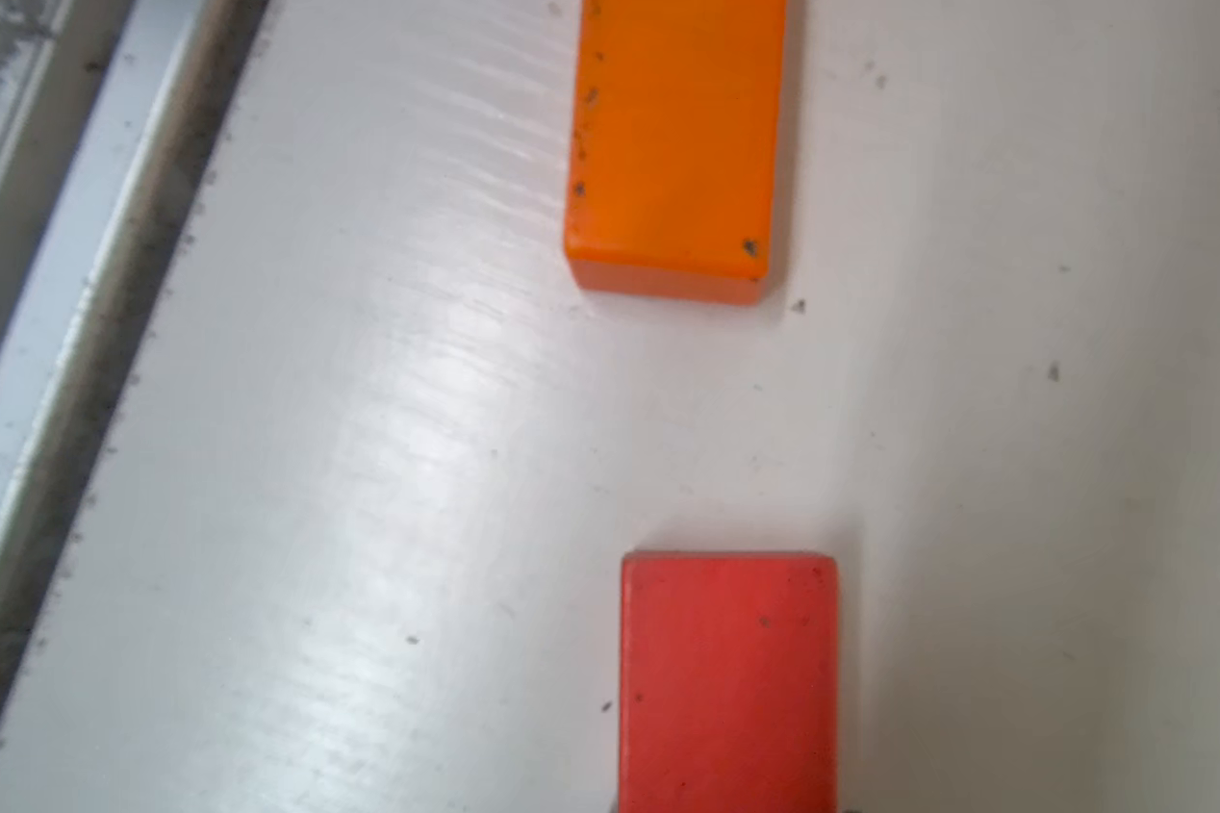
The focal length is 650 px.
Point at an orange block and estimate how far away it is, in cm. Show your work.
Position in the image: (681, 109)
Edge pixels: (572, 102), (780, 117)
Apparent size = sqrt((780 - 572)^2 + (117 - 102)^2) = 209 px
Actual size ≈ 2.9 cm
Depth = focal length * actual size / apparent size = 650 * 2.9 / 209 = 9.0 cm
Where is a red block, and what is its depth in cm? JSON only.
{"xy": [727, 726], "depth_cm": 8.5}
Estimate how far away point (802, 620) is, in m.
0.086
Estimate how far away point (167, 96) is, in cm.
9.5
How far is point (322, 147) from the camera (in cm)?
9.6
